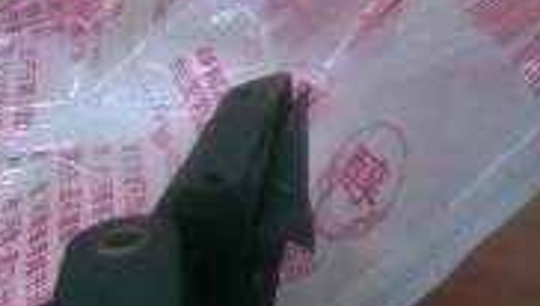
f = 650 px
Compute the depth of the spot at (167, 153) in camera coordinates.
Approx. 138 millimeters.
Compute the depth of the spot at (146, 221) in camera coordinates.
Approx. 75 millimeters.
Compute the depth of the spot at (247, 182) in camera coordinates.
Approx. 76 millimeters.
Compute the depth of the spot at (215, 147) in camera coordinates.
Approx. 83 millimeters.
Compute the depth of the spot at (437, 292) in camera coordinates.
Approx. 130 millimeters.
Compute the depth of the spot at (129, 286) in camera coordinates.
Approx. 65 millimeters.
